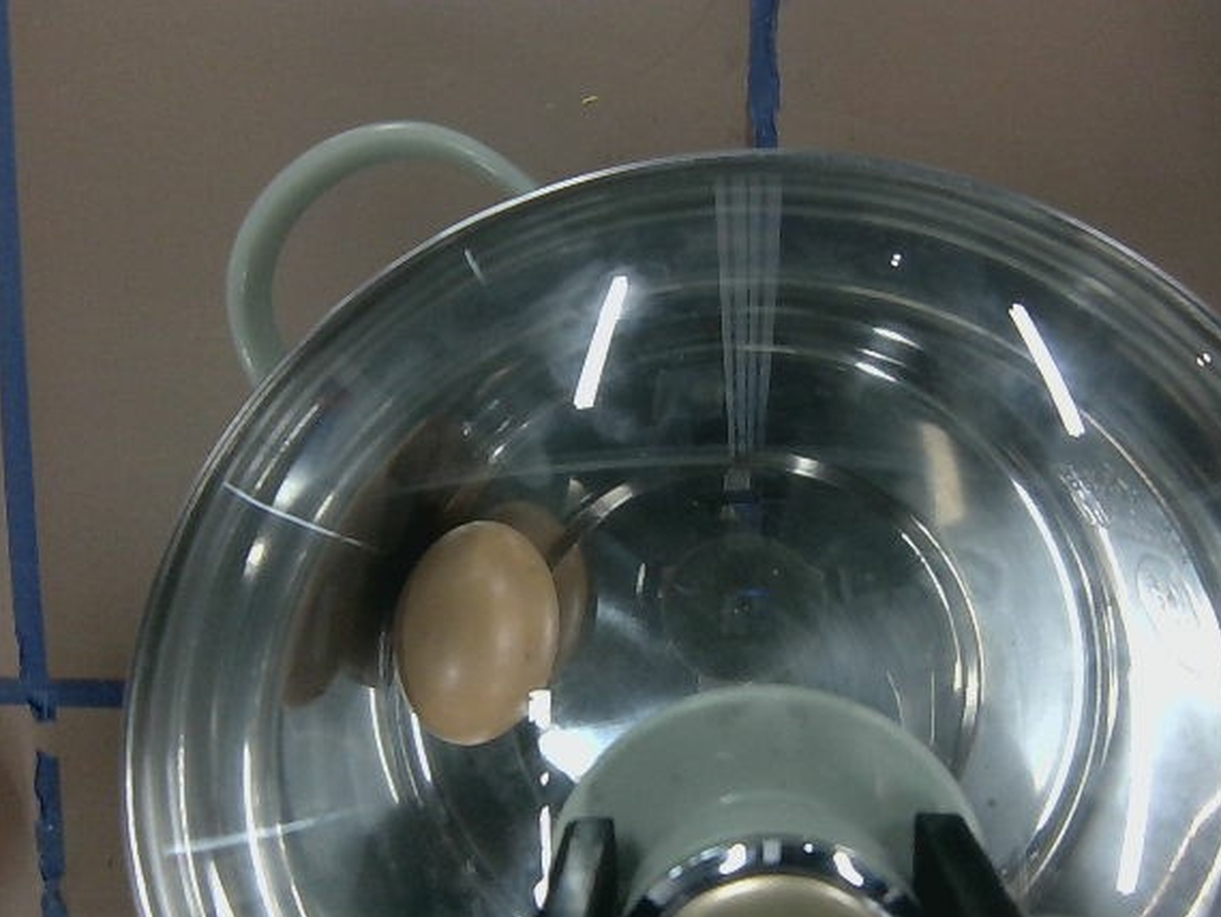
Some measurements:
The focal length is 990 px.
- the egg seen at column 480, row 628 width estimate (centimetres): 4.1
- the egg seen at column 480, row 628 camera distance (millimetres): 246
